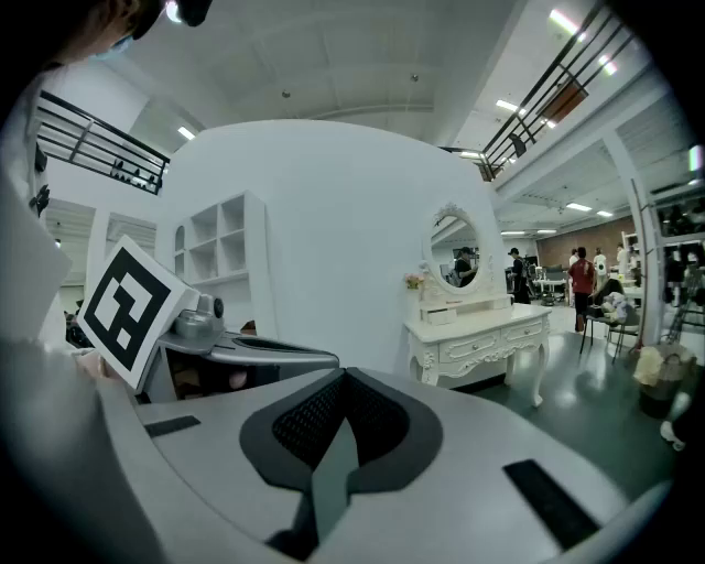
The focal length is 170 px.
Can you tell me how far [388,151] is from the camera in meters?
1.165

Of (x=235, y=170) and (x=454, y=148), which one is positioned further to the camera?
(x=454, y=148)

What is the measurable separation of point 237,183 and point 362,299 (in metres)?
1.593

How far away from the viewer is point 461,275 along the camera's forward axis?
1174mm

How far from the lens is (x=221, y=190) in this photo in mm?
1274

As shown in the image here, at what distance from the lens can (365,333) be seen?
1196 millimetres

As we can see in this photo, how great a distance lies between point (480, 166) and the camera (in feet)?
9.104

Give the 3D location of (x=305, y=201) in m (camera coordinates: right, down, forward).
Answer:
(-0.357, -0.680, 1.219)

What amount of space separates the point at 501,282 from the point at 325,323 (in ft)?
4.820

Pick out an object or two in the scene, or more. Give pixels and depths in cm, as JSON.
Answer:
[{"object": "dressing table", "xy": [480, 342], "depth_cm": 73.5}]

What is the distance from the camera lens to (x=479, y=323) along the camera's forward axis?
30.78 inches

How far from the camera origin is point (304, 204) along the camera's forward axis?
122.0cm

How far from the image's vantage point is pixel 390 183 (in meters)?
1.168

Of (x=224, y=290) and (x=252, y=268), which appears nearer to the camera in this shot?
(x=252, y=268)

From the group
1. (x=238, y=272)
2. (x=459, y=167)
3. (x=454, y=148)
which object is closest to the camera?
(x=238, y=272)

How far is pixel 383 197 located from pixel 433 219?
1.341 feet

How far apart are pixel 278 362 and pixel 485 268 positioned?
1494mm

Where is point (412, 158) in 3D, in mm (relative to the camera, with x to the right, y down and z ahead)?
(523, -1082, 1153)
